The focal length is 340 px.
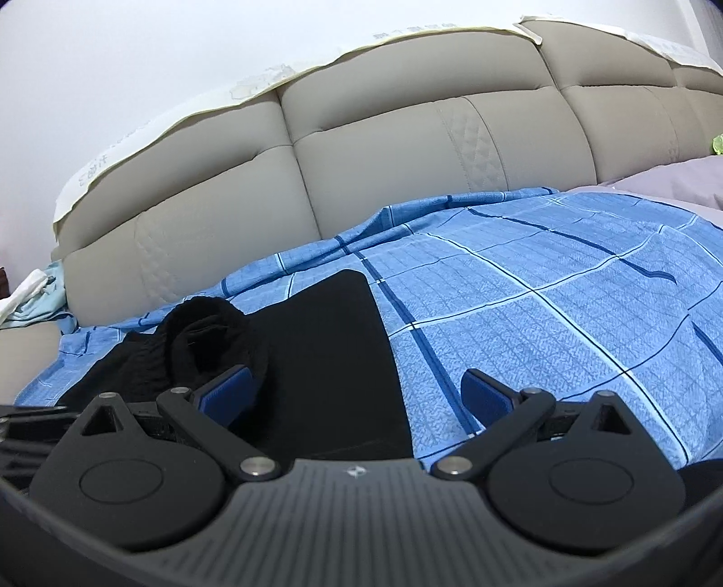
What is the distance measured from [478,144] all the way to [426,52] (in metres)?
0.233

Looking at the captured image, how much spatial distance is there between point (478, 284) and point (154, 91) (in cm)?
89.7

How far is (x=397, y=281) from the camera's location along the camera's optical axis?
32.7cm

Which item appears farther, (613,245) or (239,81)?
(239,81)

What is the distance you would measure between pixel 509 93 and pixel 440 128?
19.5 centimetres

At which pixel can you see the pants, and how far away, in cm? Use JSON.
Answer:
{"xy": [330, 361], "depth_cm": 22.7}

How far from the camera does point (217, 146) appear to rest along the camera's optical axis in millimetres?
588

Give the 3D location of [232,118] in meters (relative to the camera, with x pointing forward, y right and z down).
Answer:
(0.586, -0.261, -0.352)

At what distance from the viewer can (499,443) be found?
6.4 centimetres

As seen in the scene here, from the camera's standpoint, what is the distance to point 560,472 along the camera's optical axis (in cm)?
4.8

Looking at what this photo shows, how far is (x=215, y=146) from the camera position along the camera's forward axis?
58.8 centimetres

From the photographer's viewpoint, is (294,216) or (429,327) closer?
(429,327)

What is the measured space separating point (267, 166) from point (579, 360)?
60.3 centimetres

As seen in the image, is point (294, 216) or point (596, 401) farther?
point (294, 216)

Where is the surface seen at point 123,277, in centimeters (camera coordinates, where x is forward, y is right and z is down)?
(58.2, -50.0, -2.8)

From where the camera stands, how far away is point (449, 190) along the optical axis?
55.6 cm

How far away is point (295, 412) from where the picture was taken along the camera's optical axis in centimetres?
18.5

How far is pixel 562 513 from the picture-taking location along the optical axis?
38 millimetres
